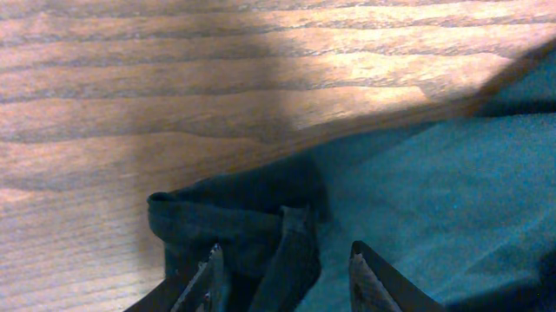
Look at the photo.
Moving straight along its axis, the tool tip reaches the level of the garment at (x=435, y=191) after 0.034 meters.
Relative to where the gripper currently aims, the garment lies 0.069 meters right and 0.004 meters up.
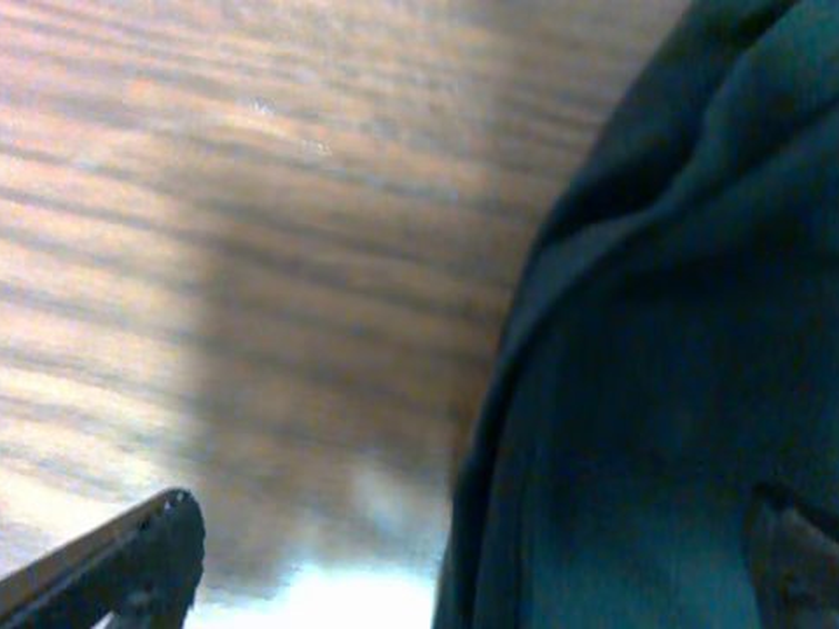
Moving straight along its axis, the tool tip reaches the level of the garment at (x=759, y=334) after 0.028 meters.
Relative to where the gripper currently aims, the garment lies 0.060 meters right and 0.020 meters up.
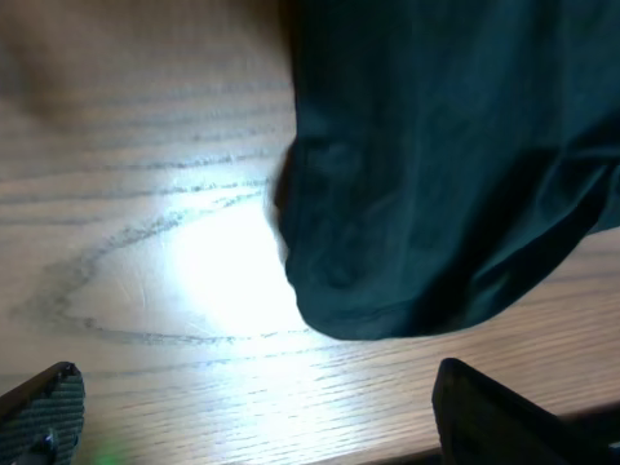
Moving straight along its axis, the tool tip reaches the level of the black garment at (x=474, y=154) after 0.092 meters.
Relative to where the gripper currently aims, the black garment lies 0.090 meters right and 0.027 meters up.
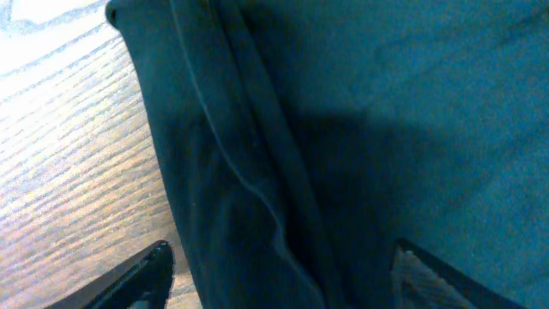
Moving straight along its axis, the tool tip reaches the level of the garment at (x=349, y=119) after 0.041 meters.
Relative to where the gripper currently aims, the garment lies 0.031 meters right and 0.034 meters up.
